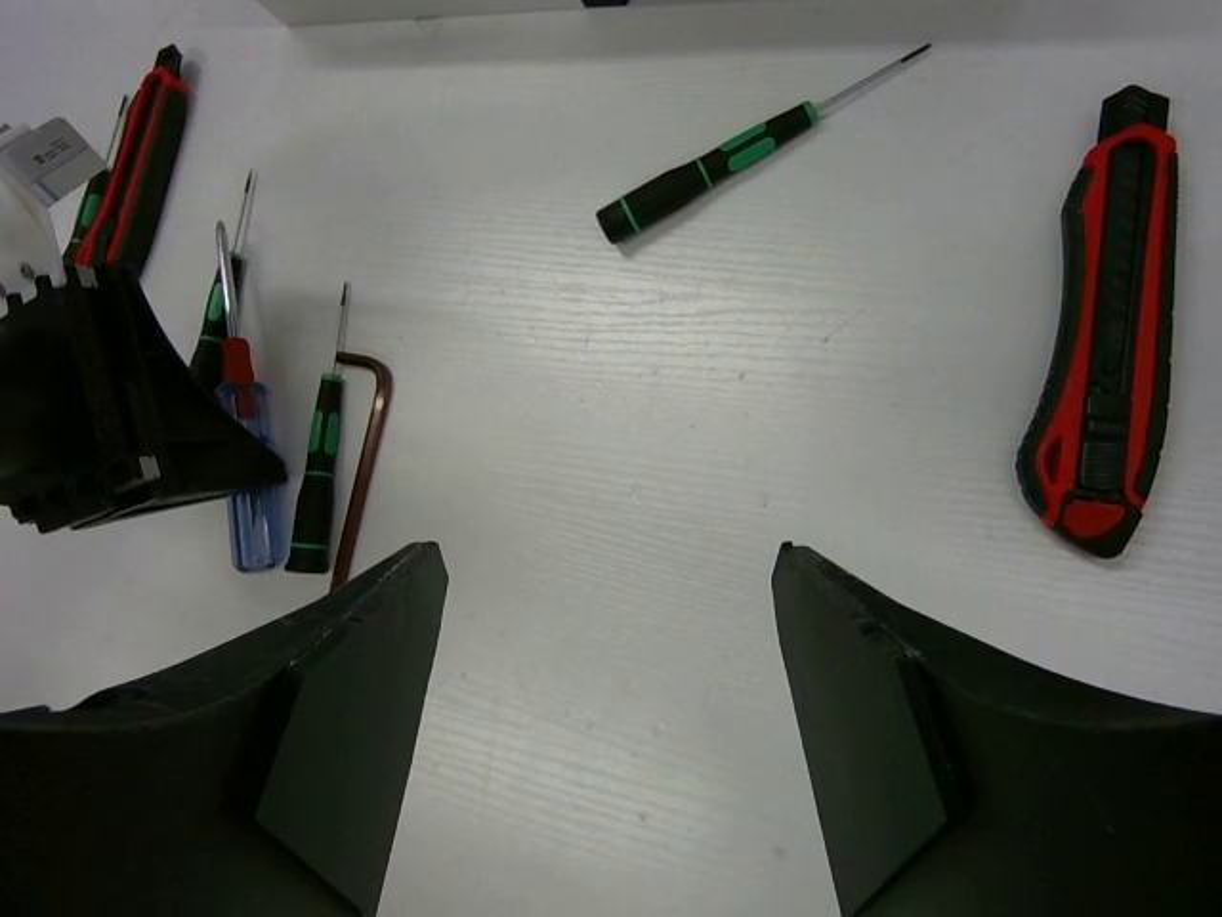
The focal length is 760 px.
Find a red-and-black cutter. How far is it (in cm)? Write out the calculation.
Position in the image: (1106, 325)
Edges: (1073, 543), (1154, 94)
Span in the image = sqrt((1154 - 1073)^2 + (543 - 94)^2) = 456 px
True span ≈ 15.4 cm
Distance from the camera = focal length * true span / span in the image = 760 * 15.4 / 456 = 25.7 cm
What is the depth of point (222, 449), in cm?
33.4
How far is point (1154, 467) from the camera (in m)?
0.237
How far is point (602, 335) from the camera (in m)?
0.328
